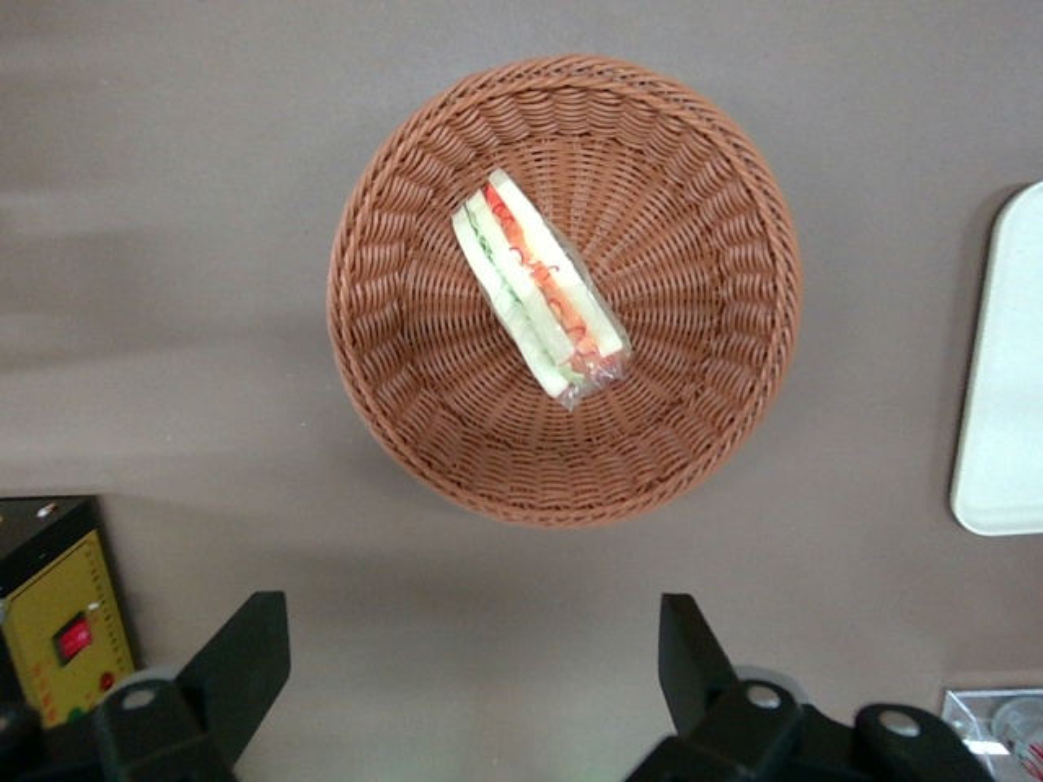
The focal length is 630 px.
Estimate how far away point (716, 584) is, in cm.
51.7
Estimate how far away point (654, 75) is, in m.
0.35
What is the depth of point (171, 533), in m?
0.50
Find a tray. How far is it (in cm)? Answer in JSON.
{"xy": [1004, 393], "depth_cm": 46.5}
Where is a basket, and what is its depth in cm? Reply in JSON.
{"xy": [717, 409], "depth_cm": 42.7}
